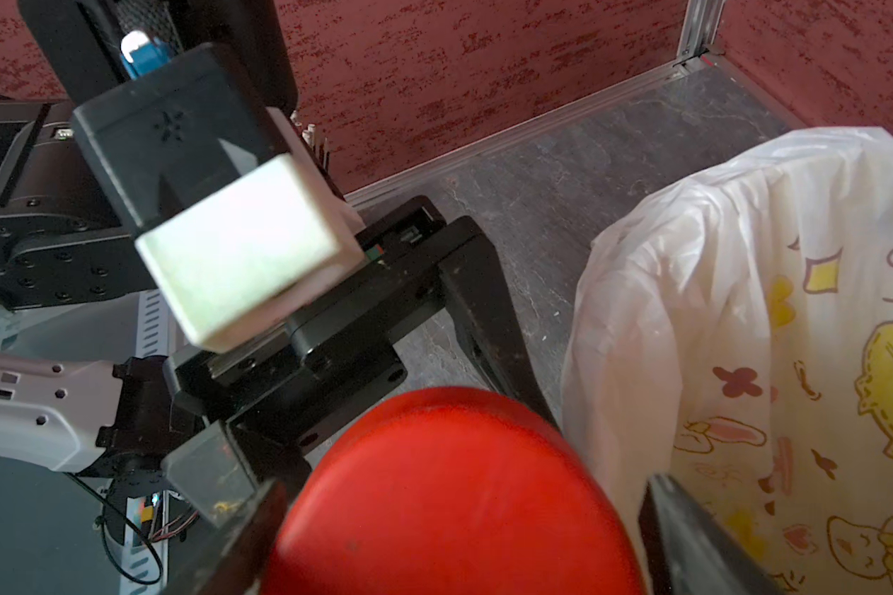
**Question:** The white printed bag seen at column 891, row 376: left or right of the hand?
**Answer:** Right

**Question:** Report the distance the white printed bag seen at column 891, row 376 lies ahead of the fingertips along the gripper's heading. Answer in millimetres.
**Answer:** 127 mm

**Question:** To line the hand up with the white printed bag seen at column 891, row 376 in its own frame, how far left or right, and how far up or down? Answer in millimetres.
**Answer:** 219 mm to the right, 78 mm down

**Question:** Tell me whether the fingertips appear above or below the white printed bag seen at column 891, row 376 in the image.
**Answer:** Below

